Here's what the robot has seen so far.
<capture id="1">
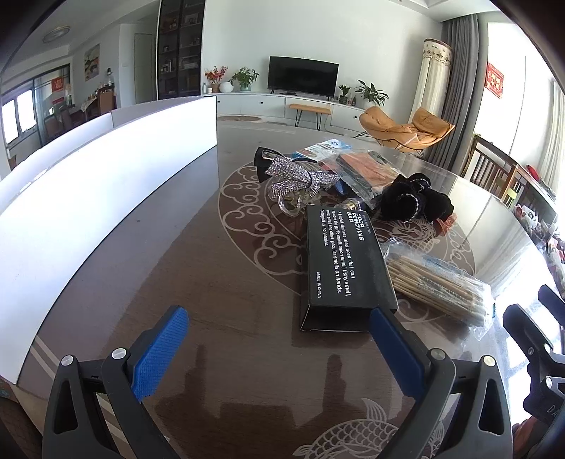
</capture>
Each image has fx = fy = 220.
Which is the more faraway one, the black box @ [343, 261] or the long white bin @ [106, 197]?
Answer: long white bin
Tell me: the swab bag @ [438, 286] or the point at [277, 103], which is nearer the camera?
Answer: swab bag @ [438, 286]
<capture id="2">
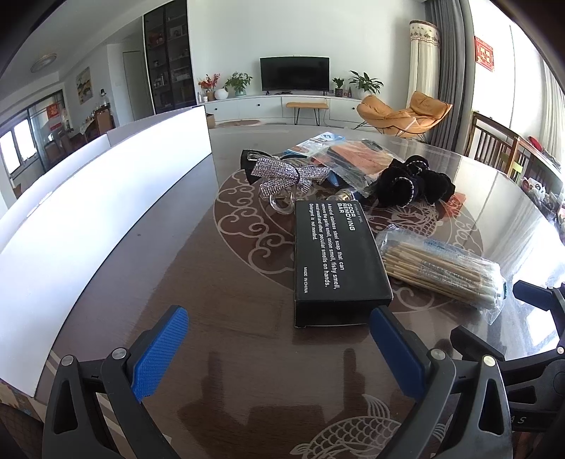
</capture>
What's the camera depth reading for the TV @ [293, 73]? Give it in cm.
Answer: 218.0
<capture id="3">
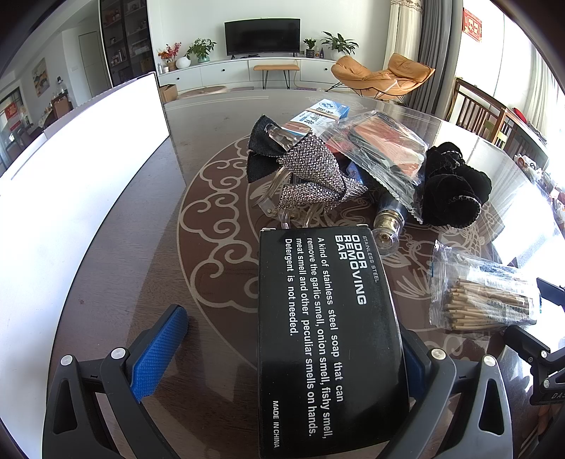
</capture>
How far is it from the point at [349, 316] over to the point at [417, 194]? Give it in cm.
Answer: 12.3
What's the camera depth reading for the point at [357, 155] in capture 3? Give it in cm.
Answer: 14.0
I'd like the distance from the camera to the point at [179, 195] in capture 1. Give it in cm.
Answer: 24.7
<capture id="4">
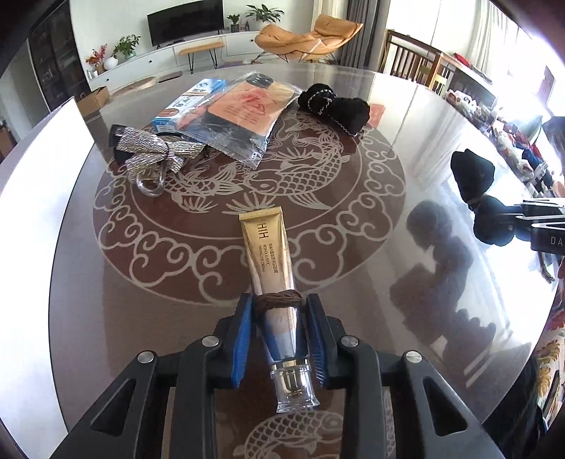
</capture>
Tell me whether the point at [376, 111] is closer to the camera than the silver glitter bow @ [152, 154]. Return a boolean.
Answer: False
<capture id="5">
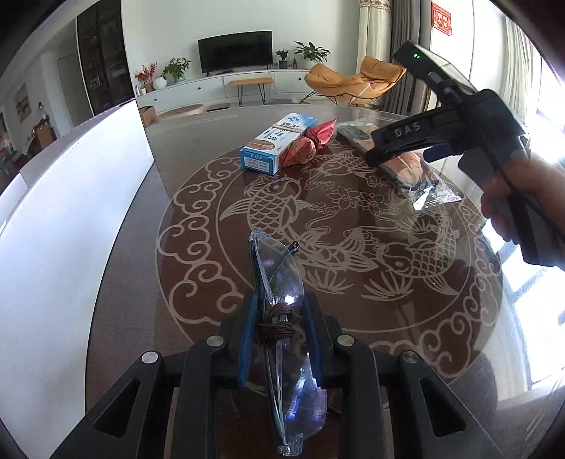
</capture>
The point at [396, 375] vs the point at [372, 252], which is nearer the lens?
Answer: point at [396, 375]
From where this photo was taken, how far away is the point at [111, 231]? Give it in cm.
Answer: 16.1
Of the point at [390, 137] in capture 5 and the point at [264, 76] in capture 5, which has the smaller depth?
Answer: point at [390, 137] in capture 5
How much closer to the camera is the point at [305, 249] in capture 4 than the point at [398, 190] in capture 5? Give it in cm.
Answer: 4.3
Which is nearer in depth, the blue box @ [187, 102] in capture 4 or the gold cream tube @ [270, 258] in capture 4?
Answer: gold cream tube
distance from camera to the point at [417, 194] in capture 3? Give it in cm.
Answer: 14.3
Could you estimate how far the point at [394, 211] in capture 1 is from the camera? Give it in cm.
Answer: 21.6
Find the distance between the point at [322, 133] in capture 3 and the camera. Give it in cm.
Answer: 19.6
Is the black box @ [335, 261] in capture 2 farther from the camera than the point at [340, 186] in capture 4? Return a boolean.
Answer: False
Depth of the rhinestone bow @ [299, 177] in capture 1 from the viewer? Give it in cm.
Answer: 19.4
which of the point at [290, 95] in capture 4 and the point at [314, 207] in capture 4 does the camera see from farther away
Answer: point at [290, 95] in capture 4
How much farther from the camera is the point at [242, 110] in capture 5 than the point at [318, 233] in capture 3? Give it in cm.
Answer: 28.0
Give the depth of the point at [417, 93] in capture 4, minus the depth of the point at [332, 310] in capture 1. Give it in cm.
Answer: 29.3
